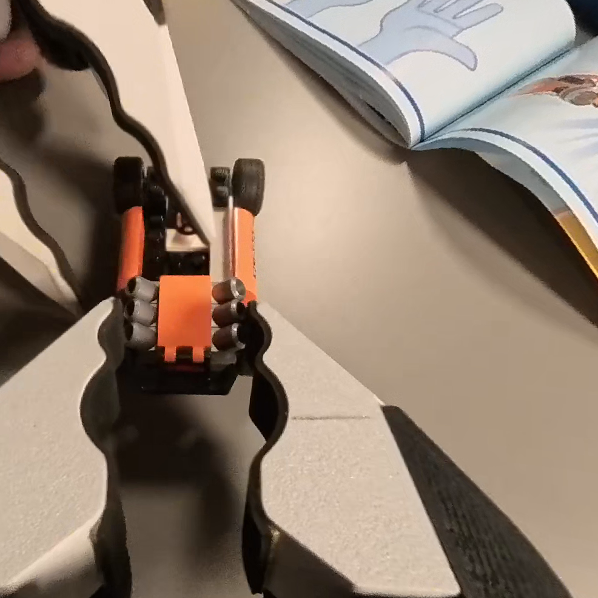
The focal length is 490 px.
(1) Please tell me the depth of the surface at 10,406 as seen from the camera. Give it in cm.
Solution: 8.2 centimetres
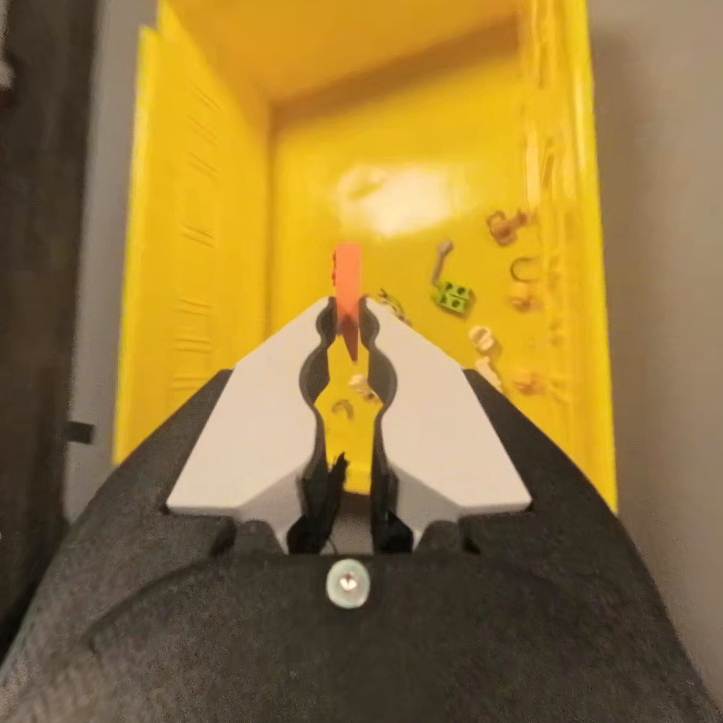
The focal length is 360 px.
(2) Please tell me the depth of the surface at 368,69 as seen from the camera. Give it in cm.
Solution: 24.6 centimetres
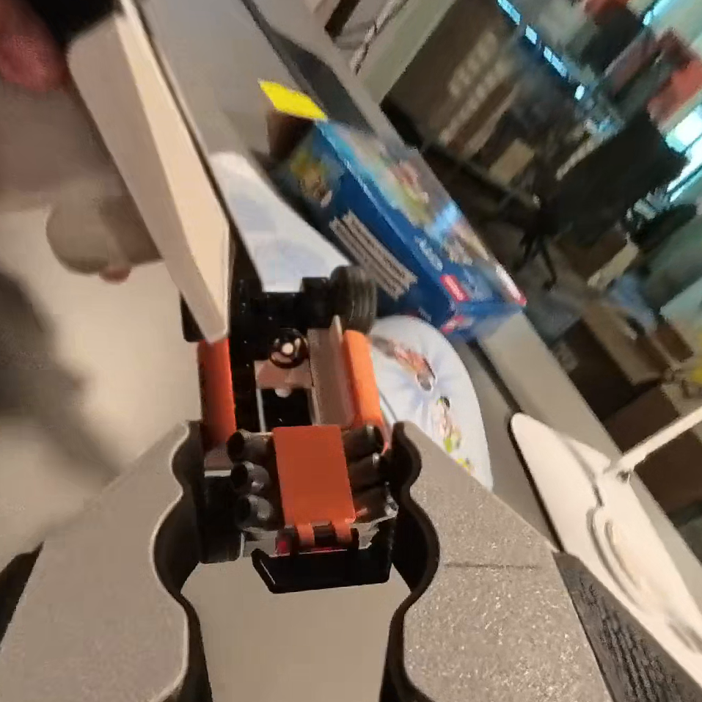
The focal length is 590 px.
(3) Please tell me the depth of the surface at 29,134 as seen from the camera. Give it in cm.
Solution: 14.1 centimetres
